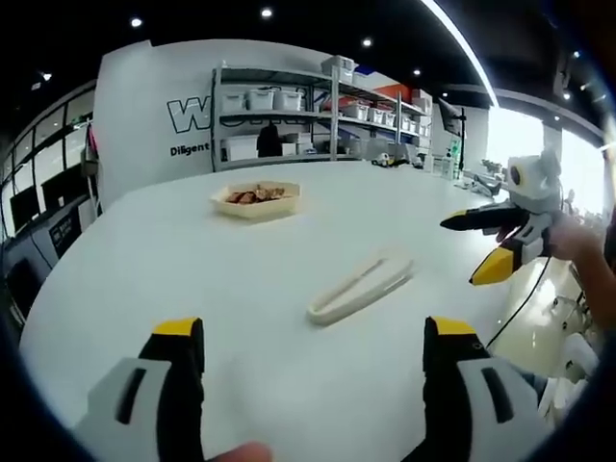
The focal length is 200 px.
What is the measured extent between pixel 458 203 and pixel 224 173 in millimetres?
998

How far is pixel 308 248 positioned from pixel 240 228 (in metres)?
0.135

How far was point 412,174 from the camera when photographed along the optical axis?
1.018 m

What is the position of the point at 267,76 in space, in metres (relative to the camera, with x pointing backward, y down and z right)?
(-1.914, -1.904, -0.556)

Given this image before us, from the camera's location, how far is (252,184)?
19.85 inches

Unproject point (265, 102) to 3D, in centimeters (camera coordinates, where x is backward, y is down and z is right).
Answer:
(-180.1, -137.0, -50.1)

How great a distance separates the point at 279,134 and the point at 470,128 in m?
4.628

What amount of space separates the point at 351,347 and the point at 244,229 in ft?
0.857

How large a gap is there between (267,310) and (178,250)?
0.189m

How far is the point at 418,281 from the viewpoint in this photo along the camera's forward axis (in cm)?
21.1

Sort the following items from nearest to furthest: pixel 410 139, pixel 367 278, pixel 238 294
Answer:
pixel 238 294, pixel 367 278, pixel 410 139

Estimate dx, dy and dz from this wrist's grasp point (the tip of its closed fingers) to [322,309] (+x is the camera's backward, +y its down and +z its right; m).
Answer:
(-0.056, 0.022, 0.012)

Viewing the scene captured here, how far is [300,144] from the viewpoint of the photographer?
250.4cm

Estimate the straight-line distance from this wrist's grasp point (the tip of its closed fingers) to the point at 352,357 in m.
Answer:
0.057

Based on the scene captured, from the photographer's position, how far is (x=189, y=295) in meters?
0.182

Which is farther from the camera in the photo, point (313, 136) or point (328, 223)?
point (313, 136)

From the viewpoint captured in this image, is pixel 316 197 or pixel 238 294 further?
pixel 316 197

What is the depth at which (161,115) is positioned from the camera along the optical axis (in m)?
1.606

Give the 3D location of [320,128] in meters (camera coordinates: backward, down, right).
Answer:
(-2.866, -1.599, 0.118)

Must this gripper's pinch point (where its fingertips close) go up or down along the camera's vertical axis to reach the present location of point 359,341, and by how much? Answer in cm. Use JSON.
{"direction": "down", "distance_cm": 3.9}

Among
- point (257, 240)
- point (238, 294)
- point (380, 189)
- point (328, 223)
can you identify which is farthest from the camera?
point (380, 189)

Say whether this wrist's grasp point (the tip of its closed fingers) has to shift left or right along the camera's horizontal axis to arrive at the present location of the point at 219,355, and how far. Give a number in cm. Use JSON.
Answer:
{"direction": "left", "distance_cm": 7.0}

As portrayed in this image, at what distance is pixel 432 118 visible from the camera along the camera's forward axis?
373.4 centimetres

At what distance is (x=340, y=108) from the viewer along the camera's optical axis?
2.725 meters

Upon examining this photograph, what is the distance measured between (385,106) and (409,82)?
4.425 ft

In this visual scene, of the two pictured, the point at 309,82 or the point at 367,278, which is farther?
the point at 309,82

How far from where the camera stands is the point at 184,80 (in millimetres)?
1574
